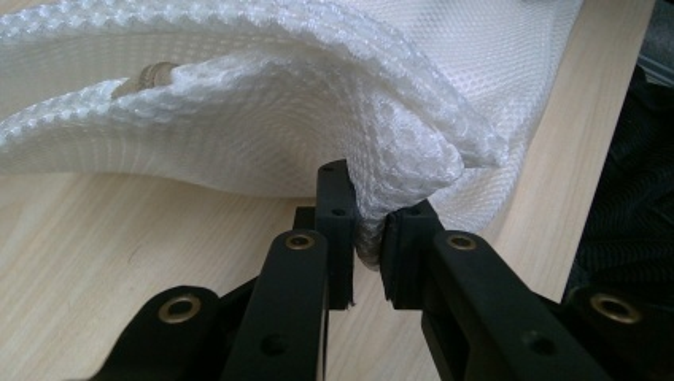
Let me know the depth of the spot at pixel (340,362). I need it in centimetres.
about 14.5 centimeters
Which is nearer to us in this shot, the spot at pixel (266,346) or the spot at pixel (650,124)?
the spot at pixel (266,346)
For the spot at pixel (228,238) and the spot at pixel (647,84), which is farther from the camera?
the spot at pixel (647,84)
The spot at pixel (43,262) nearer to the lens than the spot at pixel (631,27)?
yes
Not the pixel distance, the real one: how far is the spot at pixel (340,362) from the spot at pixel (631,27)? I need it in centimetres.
about 27.5 centimeters
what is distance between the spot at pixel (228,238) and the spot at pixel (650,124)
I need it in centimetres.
about 26.9 centimeters
